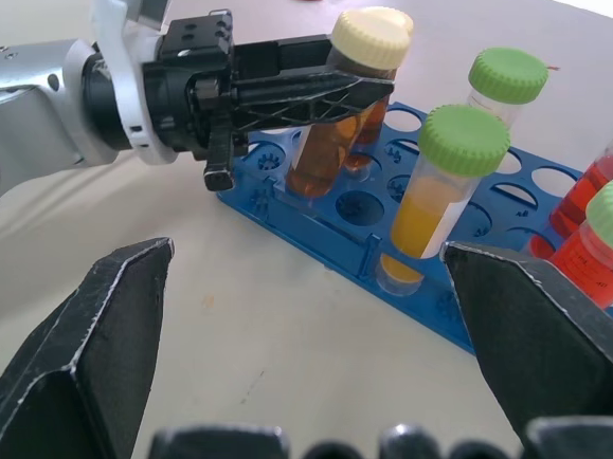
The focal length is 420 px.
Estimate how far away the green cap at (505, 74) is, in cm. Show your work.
Physical size ~ 3.4 cm
Edges: (474, 60), (540, 90)
Size in pixels = sqrt((540 - 474)**2 + (90 - 60)**2) = 72 px
Depth = focal length * physical size / size in pixels = 420 * 3.4 / 72 = 19.8 cm
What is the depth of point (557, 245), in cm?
23.1
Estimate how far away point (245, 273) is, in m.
0.26
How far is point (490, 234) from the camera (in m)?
0.24
